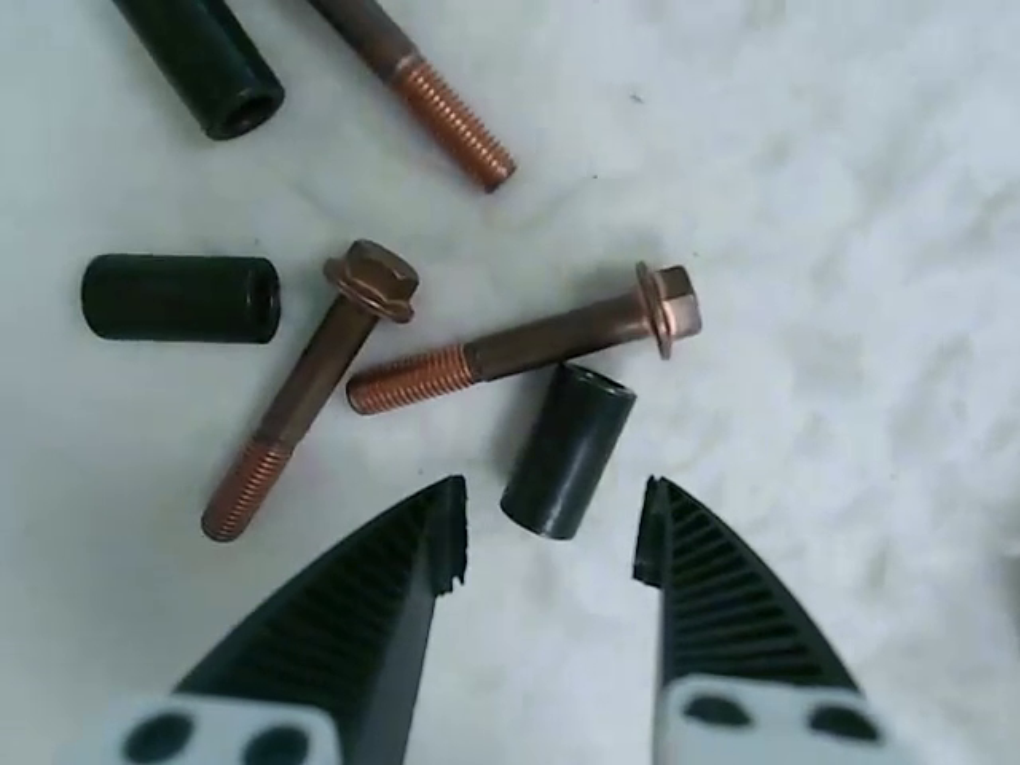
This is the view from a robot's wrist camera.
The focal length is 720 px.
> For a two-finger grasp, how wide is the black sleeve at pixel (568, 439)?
0.6 inches
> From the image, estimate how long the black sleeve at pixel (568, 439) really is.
1.4 inches
